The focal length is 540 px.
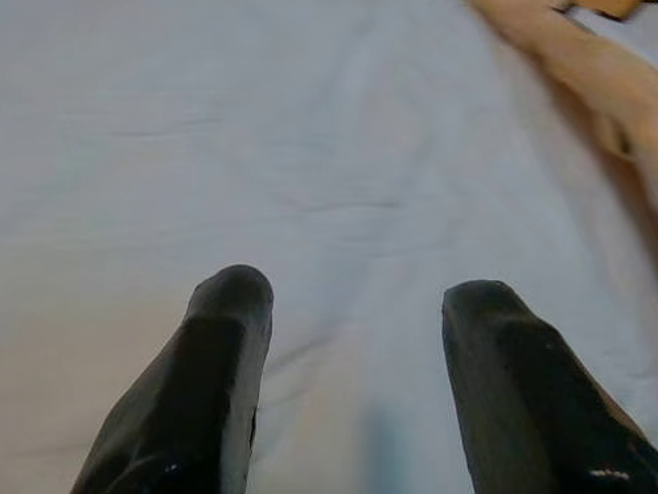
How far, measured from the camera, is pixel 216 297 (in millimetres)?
86

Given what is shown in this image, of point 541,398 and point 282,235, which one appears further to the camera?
point 282,235

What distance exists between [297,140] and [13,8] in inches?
5.27

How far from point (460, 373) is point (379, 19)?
0.754 ft

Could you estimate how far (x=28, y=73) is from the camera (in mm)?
206

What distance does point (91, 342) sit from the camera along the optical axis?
0.517 ft

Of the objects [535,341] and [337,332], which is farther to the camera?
[337,332]

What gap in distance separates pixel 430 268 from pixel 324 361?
0.058 m

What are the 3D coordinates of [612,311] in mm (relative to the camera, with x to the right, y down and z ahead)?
(116, 26, 223)

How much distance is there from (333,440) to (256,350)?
3.74 inches

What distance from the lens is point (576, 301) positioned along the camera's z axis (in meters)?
0.220

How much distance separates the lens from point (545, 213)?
0.774 feet

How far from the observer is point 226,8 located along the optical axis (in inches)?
10.04

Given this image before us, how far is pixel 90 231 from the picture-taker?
178mm

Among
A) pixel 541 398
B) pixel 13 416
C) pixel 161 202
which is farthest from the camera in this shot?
pixel 161 202

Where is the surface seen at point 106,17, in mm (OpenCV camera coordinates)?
(-98, -101, 233)

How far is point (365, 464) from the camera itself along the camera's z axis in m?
0.170

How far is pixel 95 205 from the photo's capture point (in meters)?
0.183

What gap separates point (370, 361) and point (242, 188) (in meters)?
0.079

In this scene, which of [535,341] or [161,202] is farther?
[161,202]

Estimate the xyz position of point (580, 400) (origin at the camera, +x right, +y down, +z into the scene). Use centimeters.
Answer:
(3.0, 1.8, 6.5)

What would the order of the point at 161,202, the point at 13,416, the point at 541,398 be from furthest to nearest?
the point at 161,202 → the point at 13,416 → the point at 541,398

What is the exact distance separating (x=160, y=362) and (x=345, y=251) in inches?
5.26
